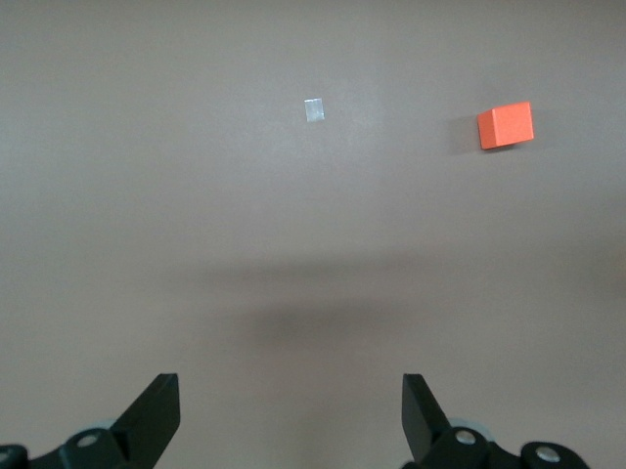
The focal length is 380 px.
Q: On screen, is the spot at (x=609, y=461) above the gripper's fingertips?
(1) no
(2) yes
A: 1
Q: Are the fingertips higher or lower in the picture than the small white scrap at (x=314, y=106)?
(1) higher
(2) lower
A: 2
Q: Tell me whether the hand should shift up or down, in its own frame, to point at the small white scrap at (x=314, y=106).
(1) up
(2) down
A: 1
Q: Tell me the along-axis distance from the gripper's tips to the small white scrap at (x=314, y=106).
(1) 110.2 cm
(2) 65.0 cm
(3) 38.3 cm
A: 3
